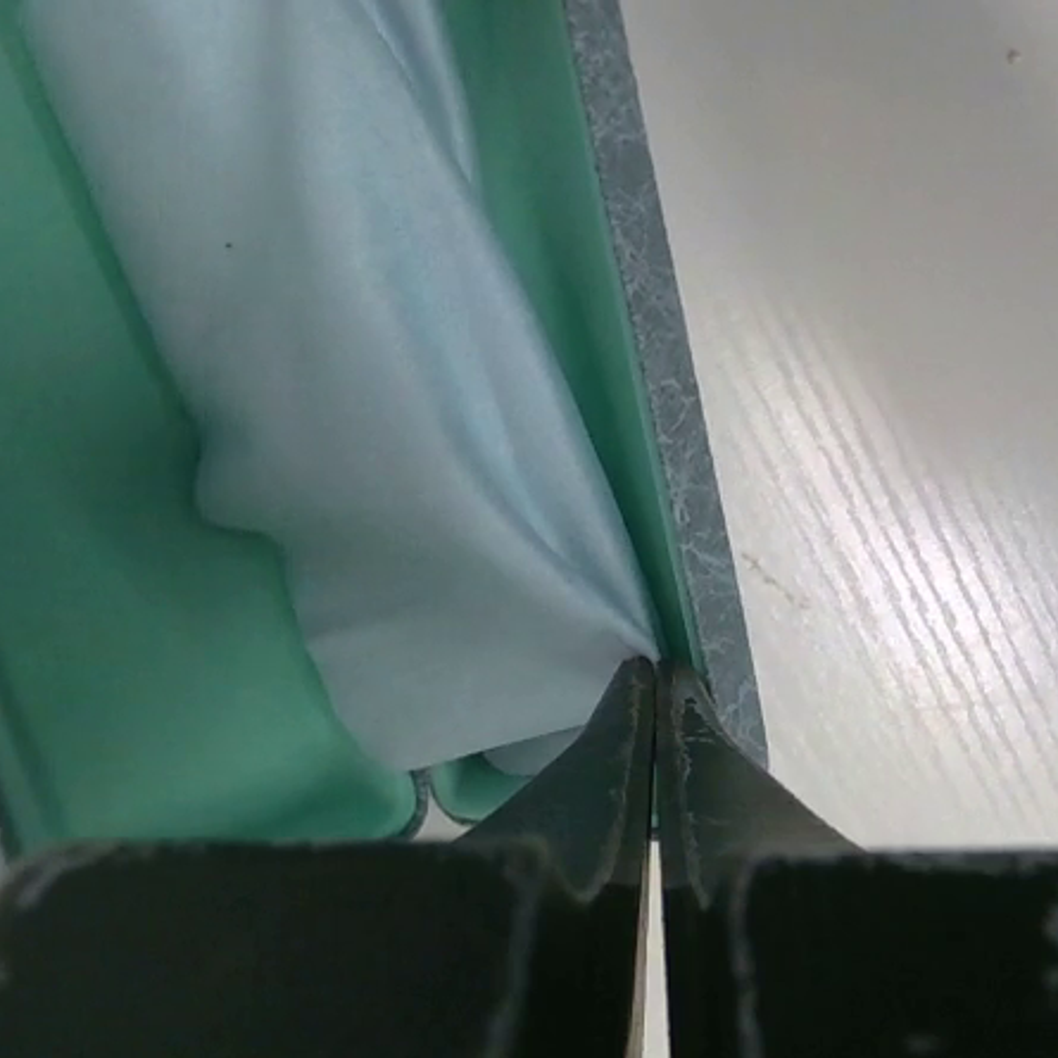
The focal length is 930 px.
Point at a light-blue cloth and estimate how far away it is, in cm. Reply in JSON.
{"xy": [276, 160], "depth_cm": 14.1}
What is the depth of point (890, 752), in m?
0.197
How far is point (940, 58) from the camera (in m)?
0.180
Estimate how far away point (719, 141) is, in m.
0.177
